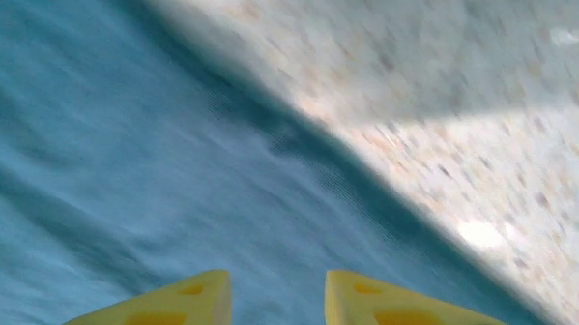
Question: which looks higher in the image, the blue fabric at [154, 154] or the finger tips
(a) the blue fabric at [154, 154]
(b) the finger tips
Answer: a

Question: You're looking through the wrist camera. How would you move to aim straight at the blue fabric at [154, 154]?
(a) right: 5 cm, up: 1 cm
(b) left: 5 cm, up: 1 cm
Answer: b

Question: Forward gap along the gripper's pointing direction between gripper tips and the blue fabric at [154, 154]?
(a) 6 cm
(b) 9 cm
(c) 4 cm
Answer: a

